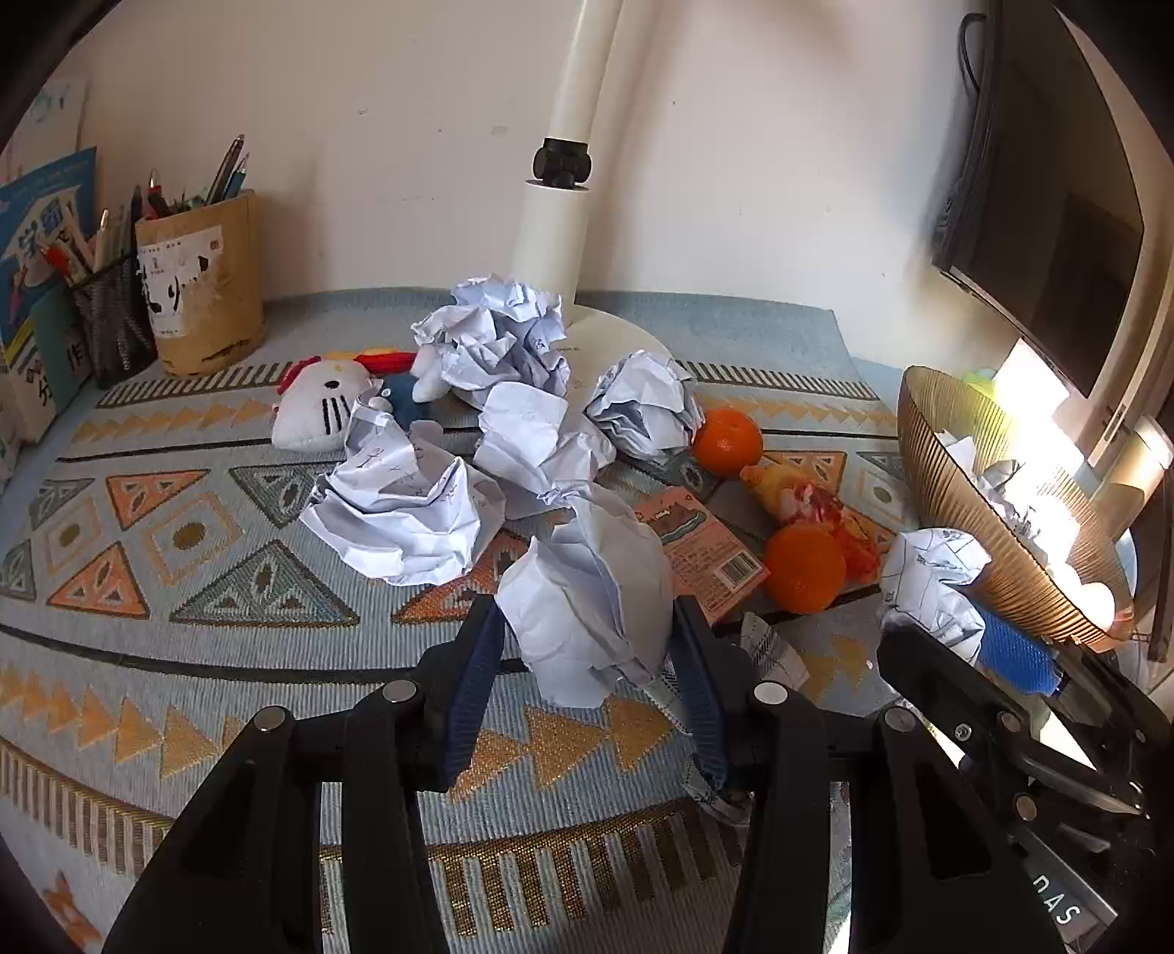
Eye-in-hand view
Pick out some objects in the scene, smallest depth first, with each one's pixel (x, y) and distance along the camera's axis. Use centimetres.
white plush toy: [314, 409]; 17.4 cm
white pole stand: [555, 221]; 24.0 cm

